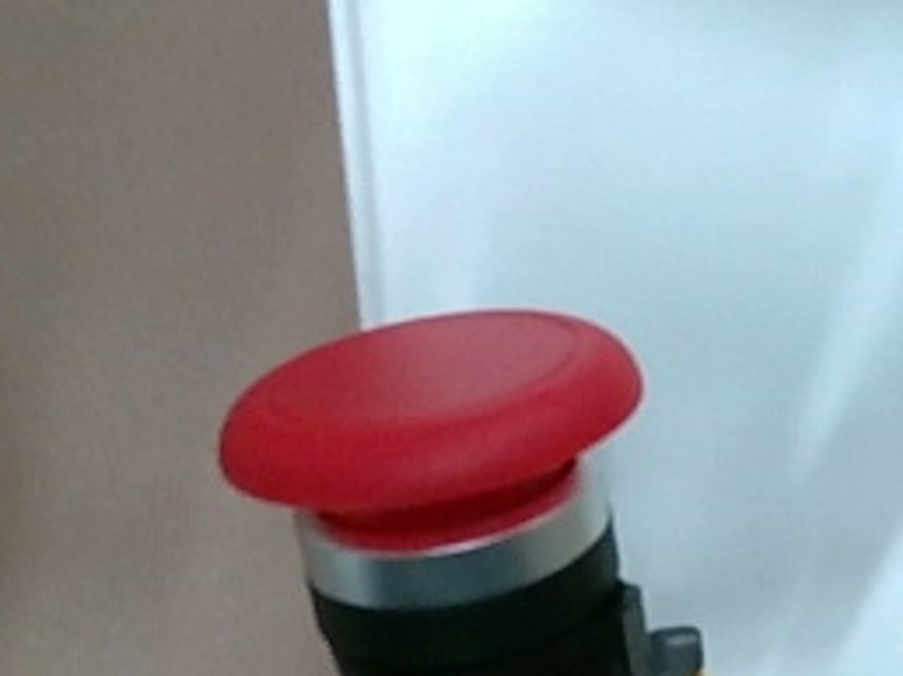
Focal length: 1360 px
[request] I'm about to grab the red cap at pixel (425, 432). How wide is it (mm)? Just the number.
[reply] 39
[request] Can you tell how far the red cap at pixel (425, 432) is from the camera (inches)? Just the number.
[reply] 4.7
